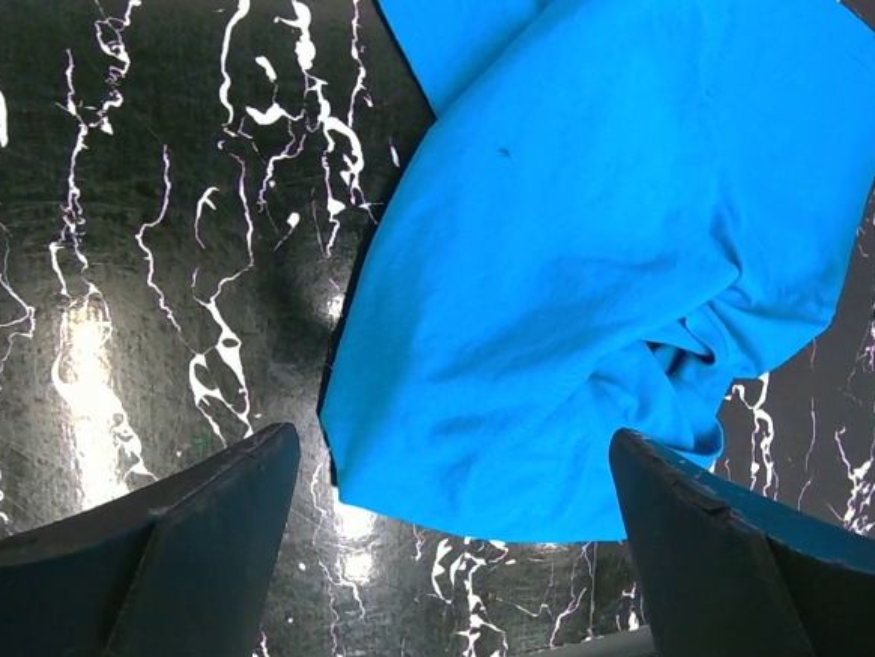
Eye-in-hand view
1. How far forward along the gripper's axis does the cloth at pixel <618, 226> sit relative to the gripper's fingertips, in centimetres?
17.1 centimetres from the fingertips.
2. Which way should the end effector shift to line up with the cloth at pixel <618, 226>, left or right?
Right for the cloth at pixel <618, 226>.
